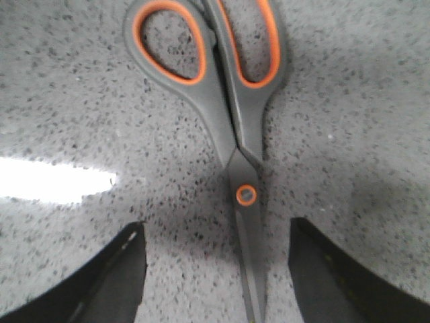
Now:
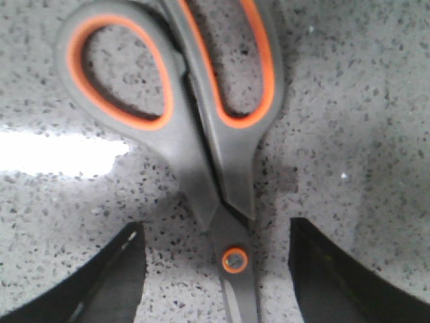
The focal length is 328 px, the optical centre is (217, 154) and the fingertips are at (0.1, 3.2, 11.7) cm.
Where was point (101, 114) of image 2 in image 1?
[152, 69]
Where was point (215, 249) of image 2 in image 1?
[231, 185]
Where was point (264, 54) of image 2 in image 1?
[271, 35]
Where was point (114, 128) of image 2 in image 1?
[159, 81]
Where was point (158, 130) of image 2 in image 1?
[192, 85]
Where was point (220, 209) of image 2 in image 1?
[236, 152]
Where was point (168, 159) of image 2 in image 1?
[199, 109]
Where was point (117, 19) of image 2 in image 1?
[169, 3]
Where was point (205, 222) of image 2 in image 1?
[225, 162]
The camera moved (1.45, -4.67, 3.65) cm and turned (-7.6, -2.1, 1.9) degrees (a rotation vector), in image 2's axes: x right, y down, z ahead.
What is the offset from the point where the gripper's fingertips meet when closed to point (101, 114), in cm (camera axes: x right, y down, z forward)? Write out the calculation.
Match in image 1: (152, 69)
Lens distortion: small
Without the rotation = (152, 69) rotated by (7.6, 2.1, -1.9) degrees = (158, 24)
Parallax in y = 24 - 114 = -90 px
Pixels from centre = 24 - 154 = -130 px
Depth = (focal length * move down - pixels from centre * move ahead) / parallax = (328 * (-4.67) - (-130) * 3.65) / (-90) = (-1531.76 - (-474.5)) / (-90) = -1057.26 / (-90) = 11.7 cm
Right of the camera = (x - centre x) * depth / focal length = (101 - 217) * 11.7 / 328 = -4.1 cm
Down from the camera = (y - centre y) * depth / focal length = (114 - 154) * 11.7 / 328 = -1.4 cm
From the fingertips = (right, down, depth) - fingertips = (-4.1, -1.4, 11.7) - (0.1, 3.2, 11.7) = (-4.2, -4.6, 0.0) cm
Between the fingers? no
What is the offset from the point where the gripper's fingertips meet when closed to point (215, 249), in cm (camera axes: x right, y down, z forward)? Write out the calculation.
Match in image 1: (231, 185)
Lens distortion: small
Without the rotation = (231, 185) rotated by (7.6, 2.1, -1.9) degrees = (243, 141)
Parallax in y = 141 - 249 = -108 px
Pixels from centre = 141 - 154 = -13 px
Depth = (focal length * move down - pixels from centre * move ahead) / parallax = (328 * (-4.67) - (-13) * 3.65) / (-108) = (-1531.76 - (-47.45)) / (-108) = -1484.31 / (-108) = 13.7 cm
Right of the camera = (x - centre x) * depth / focal length = (215 - 217) * 13.7 / 328 = -0.1 cm
Down from the camera = (y - centre y) * depth / focal length = (249 - 154) * 13.7 / 328 = 4.0 cm
From the fingertips = (right, down, depth) - fingertips = (-0.1, 4.0, 13.7) - (0.1, 3.2, 11.7) = (-0.2, 0.8, 2.0) cm
Between the fingers? no
